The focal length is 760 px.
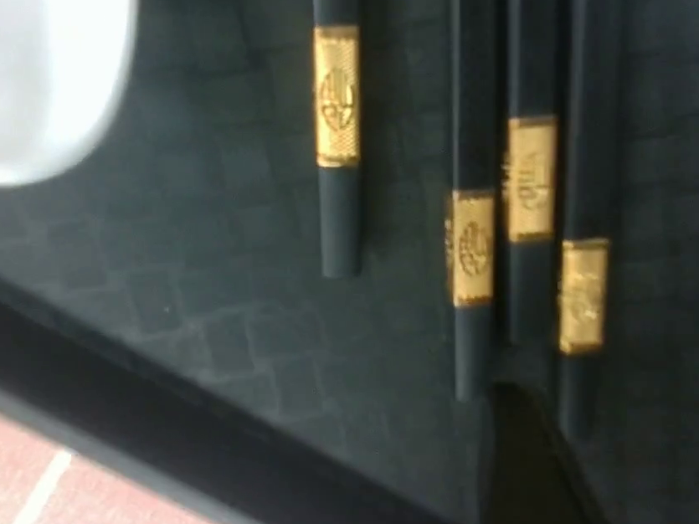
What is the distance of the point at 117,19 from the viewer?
3.46 inches

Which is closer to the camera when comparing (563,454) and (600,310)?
(563,454)

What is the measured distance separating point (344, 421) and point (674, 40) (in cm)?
8.1

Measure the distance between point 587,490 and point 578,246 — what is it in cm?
4.5

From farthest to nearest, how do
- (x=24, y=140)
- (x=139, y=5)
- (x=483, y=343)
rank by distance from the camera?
(x=483, y=343) → (x=139, y=5) → (x=24, y=140)

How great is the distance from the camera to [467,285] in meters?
0.12

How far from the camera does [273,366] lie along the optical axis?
0.433ft

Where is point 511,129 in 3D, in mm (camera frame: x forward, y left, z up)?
(113, -24, 19)

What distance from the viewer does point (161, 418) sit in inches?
5.23

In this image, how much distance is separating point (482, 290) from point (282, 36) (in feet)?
0.16

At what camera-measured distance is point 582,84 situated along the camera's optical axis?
11.4 centimetres

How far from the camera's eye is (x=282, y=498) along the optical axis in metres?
0.14

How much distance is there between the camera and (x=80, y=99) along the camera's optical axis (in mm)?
86

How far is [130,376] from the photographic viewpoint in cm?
13.1

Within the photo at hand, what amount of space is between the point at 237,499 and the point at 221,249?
4.6cm

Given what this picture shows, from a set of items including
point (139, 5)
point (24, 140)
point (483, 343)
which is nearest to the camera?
point (24, 140)

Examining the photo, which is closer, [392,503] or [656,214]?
[656,214]

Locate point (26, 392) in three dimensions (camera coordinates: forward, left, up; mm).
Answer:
(124, 54, -22)

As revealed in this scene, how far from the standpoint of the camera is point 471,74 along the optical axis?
11.0 centimetres

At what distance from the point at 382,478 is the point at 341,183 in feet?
0.20

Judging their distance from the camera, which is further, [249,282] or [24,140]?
[249,282]

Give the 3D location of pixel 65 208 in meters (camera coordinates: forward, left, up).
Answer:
(0.117, 0.045, 0.008)
